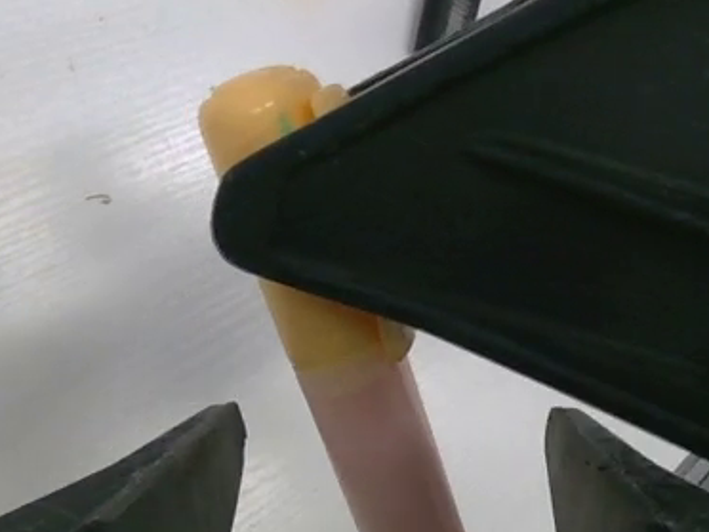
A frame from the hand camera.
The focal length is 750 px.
Query: what's the gap in depth from the point at (650, 485) to the point at (6, 204)
I need it in centimetres. Round it.
Result: The front-to-back separation from the point at (650, 485) back to the point at (6, 204) is 14 cm.
Query: Compute the depth of the point at (424, 29) in camera coordinates. I need it in centimetres. Round it.
Result: In camera coordinates, the point at (424, 29) has a depth of 32 cm.
Query: Which lies at the greater depth: the point at (77, 412) or the point at (685, 368)?
Result: When the point at (77, 412) and the point at (685, 368) are compared by camera distance, the farther is the point at (77, 412).
Query: What is the distance between the camera and the point at (620, 48) in centimetres? Round it.
Result: The distance from the camera to the point at (620, 48) is 8 cm.
Query: Depth reading at the point at (305, 225) in centimetres? Round it.
Result: The camera depth at the point at (305, 225) is 10 cm.
Query: In the actual world, the point at (685, 368) is how far from the point at (6, 204) in centimetres? Round it.
Result: The estimated distance from the point at (6, 204) to the point at (685, 368) is 21 cm.
